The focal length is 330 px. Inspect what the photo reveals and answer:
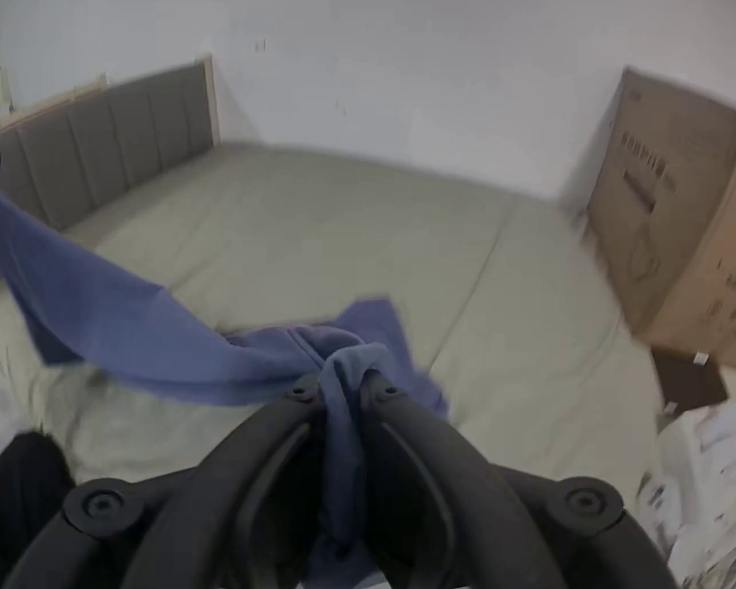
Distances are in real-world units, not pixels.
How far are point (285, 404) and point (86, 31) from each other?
234.8 cm

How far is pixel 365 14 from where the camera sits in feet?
2.464

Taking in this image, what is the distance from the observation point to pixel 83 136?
613 millimetres

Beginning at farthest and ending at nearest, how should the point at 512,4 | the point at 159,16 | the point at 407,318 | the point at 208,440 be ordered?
the point at 159,16, the point at 512,4, the point at 407,318, the point at 208,440

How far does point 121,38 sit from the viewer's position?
3.123 ft

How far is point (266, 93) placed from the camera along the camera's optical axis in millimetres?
1024

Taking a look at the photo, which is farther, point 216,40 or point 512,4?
point 216,40

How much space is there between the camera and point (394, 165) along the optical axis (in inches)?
41.69

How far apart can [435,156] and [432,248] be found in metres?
0.477

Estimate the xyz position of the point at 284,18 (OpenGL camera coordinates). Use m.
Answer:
(-0.271, 0.938, -0.809)

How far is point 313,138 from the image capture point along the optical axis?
3.612 feet

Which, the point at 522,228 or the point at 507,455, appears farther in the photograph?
the point at 522,228

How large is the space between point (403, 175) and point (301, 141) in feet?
1.430

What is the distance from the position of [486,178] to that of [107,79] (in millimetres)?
2037

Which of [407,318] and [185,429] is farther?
[407,318]

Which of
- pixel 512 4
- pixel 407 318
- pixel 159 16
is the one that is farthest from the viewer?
pixel 159 16

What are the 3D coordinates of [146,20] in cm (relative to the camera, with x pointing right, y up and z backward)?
(-101.8, 122.6, -87.5)

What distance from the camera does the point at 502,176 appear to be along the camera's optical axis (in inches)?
38.93

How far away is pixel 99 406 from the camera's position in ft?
1.208

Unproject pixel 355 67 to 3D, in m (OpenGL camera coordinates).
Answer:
(-0.029, 0.736, -0.884)

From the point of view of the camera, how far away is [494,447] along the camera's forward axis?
15.99 inches

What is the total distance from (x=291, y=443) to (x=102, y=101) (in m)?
1.117

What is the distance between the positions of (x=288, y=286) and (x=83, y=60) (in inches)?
83.64
